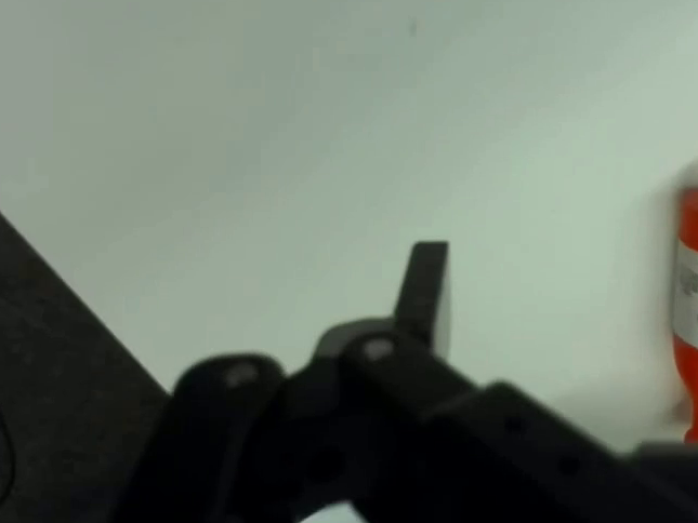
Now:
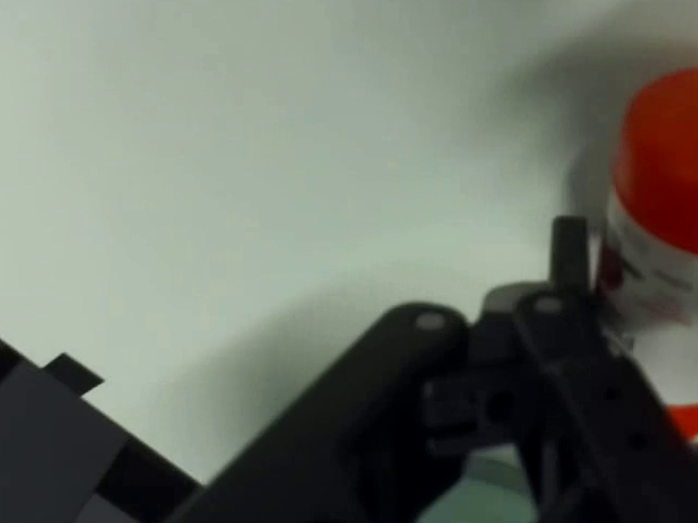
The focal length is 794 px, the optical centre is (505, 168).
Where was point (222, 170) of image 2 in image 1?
[512, 306]
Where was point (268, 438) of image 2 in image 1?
on the gripper
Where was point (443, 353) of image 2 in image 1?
on the gripper
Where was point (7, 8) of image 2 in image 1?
[412, 208]
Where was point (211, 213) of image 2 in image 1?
[490, 338]
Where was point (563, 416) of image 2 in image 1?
on the gripper
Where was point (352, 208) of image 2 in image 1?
[592, 328]
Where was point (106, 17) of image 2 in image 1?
[477, 213]
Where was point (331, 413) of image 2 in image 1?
on the gripper
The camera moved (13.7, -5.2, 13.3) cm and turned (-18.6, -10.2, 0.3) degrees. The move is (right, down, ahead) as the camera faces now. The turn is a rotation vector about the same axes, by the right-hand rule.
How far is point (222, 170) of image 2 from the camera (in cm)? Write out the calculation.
Match in image 1: (512, 306)
Lens distortion: small
Without the rotation = (512, 306) rotated by (18.6, 10.2, -0.3) degrees = (656, 45)
Parallax in x = 656 − 222 = 434 px
Pixels from centre = 656 − 505 = 151 px
Depth = (focal length × move right − pixels from centre × move ahead) ÷ parallax = (794 × 13.7 − 151 × 13.3) ÷ 434 = (10877.8 − 2008.3) ÷ 434 = 8869.5 ÷ 434 = 20.4 cm
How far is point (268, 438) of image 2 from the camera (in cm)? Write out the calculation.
Match in image 1: it moves with the camera, so can't triangulate
Depth ≈ 9.6 cm
